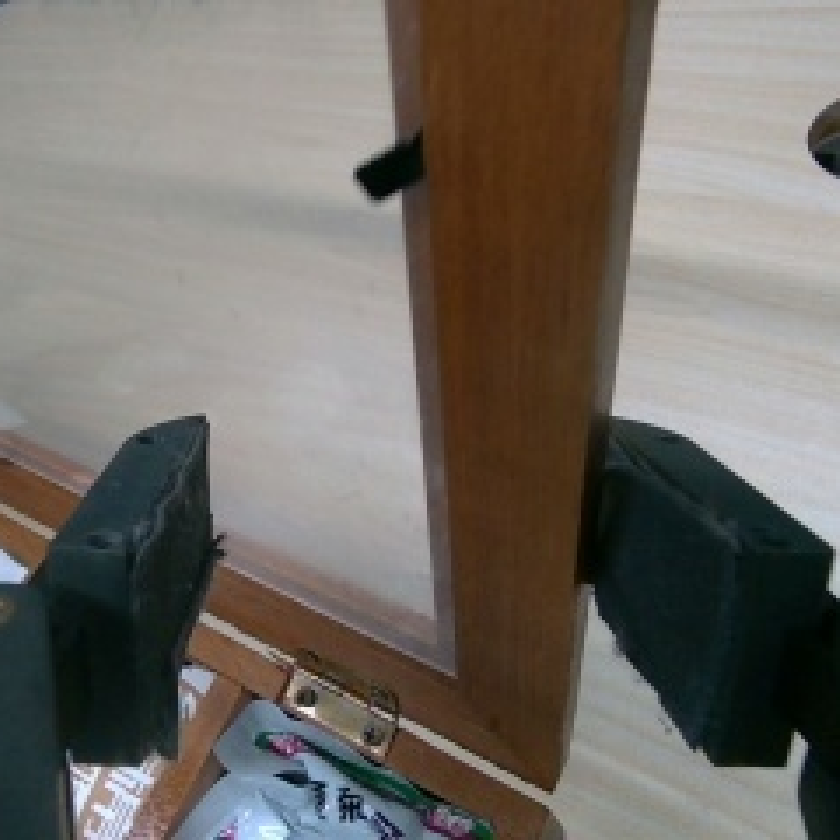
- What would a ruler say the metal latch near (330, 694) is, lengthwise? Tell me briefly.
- The true length of the metal latch near (330, 694), not its pixel size, is 2.3cm.
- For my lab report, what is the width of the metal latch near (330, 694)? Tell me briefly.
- The estimated width of the metal latch near (330, 694) is 1.1cm.
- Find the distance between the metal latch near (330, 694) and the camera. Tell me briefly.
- The distance between the lens and the metal latch near (330, 694) is 15.2cm.
